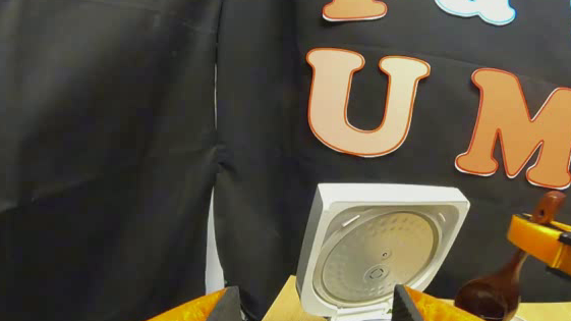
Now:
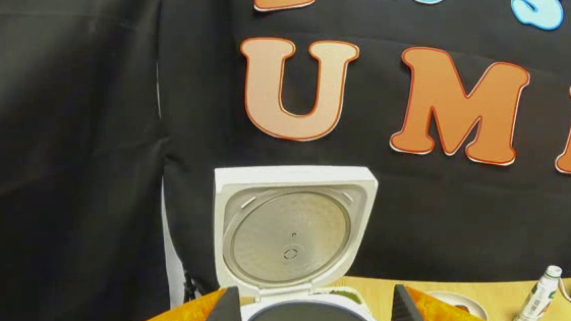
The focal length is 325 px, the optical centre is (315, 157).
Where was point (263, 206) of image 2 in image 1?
[363, 225]
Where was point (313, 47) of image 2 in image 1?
[384, 62]
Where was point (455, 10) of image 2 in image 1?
[521, 33]
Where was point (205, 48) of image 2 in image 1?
[265, 55]
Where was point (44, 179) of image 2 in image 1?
[91, 181]
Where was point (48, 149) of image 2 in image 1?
[98, 148]
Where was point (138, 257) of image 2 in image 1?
[181, 267]
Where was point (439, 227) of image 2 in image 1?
[493, 250]
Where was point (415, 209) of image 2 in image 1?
[473, 231]
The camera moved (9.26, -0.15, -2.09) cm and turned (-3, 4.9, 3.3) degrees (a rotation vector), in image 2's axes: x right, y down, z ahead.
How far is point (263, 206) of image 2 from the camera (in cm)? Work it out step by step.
Match in image 1: (363, 225)
Lens distortion: too large to triangulate
Estimated depth ≈ 38.4 cm
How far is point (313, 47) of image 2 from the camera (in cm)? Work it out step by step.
Match in image 1: (384, 62)
Lens distortion: too large to triangulate
Estimated depth ≈ 76.8 cm
